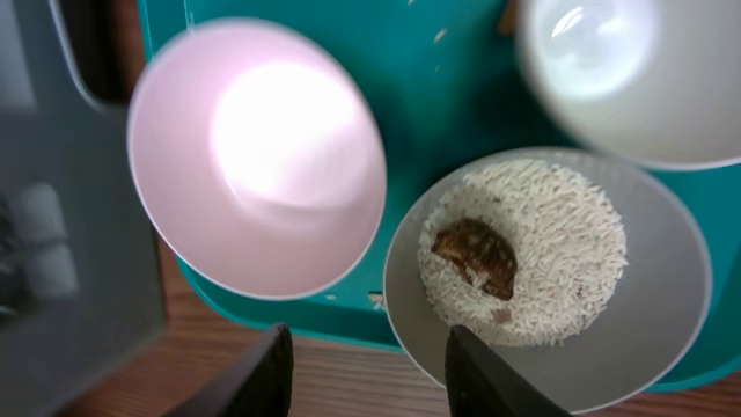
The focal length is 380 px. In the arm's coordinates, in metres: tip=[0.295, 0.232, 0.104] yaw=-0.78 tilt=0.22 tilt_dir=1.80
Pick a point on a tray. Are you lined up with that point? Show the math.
Tray: pixel (456, 109)
Going straight down, the gripper lands at: (407, 208)
Offset right in the image ≈ 0.022 m
Offset up in the image ≈ 0.051 m
Image right, in the arm's axes = (cos(yaw), sin(yaw)) = (cos(-0.78), sin(-0.78)) = (0.711, -0.703)
Image up, in the arm's axes = (-sin(yaw), cos(yaw)) = (0.703, 0.711)
Move = offset right · image right + offset up · image up = 0.022 · (0.711, -0.703) + 0.051 · (0.703, 0.711) = (0.051, 0.021) m
Goal = tip + move = (0.295, 0.232) + (0.051, 0.021) = (0.346, 0.253) m
Distance to move = √(0.051² + 0.021²) = 0.055 m
Lined up (within 0.02 m)? 0.055 ≥ 0.02, so no
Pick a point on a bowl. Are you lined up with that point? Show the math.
Bowl: pixel (258, 162)
Going straight down, the gripper lands at: (407, 208)
Offset right in the image ≈ -0.082 m
Offset up in the image ≈ 0.022 m
Image right, in the arm's axes = (cos(yaw), sin(yaw)) = (cos(-0.78), sin(-0.78)) = (0.711, -0.703)
Image up, in the arm's axes = (-sin(yaw), cos(yaw)) = (0.703, 0.711)
Move = offset right · image right + offset up · image up = -0.082 · (0.711, -0.703) + 0.022 · (0.703, 0.711) = (-0.043, 0.073) m
Goal = tip + move = (0.295, 0.232) + (-0.043, 0.073) = (0.252, 0.305) m
Distance to move = √((-0.043)² + 0.073²) = 0.085 m
Lined up (within 0.02 m)? 0.085 ≥ 0.02, so no
